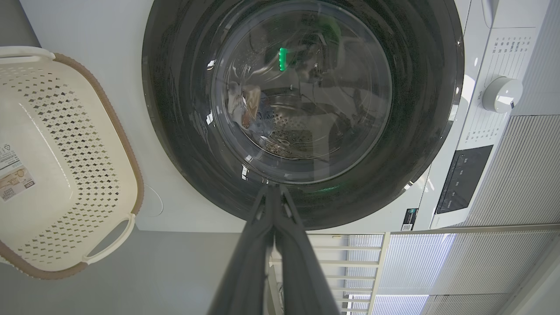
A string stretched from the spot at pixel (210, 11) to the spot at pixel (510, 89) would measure 0.445 metres.
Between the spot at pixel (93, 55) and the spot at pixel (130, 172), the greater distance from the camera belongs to the spot at pixel (130, 172).
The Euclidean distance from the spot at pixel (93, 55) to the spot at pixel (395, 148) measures 0.521 metres.
